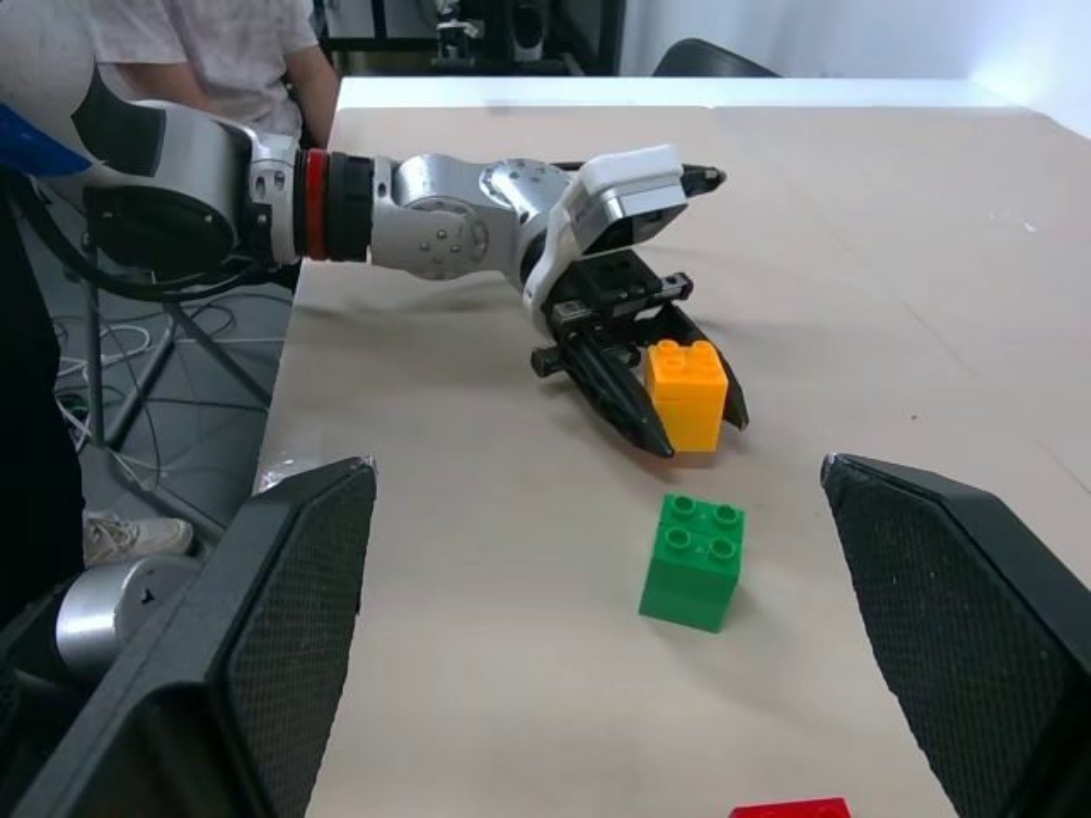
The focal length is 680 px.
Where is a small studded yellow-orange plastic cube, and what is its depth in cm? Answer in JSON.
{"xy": [687, 384], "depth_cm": 29.0}
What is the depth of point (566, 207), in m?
0.301
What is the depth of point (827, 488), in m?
0.098
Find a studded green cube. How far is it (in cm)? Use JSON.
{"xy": [694, 566], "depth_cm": 22.9}
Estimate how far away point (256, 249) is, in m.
0.346
